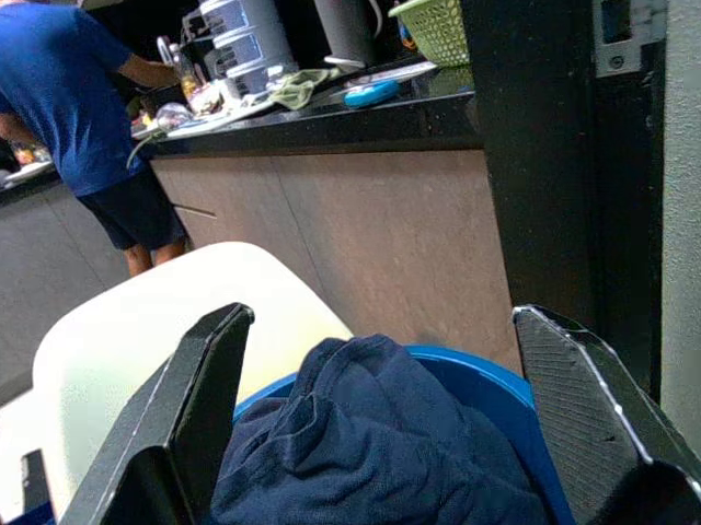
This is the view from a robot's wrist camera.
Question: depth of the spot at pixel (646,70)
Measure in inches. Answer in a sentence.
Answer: The spot at pixel (646,70) has a depth from the camera of 12.9 in.

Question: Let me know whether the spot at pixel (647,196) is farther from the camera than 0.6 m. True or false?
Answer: false

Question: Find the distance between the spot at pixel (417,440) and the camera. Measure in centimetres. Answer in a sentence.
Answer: The z-distance from the camera to the spot at pixel (417,440) is 32.8 cm.

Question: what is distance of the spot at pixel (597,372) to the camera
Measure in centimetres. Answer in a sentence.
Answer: Seen from the camera, the spot at pixel (597,372) lies at a depth of 7.8 cm.

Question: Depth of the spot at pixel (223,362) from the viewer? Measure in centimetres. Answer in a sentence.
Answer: The camera sees the spot at pixel (223,362) at a depth of 9.0 cm.

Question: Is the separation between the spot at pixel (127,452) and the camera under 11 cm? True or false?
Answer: true

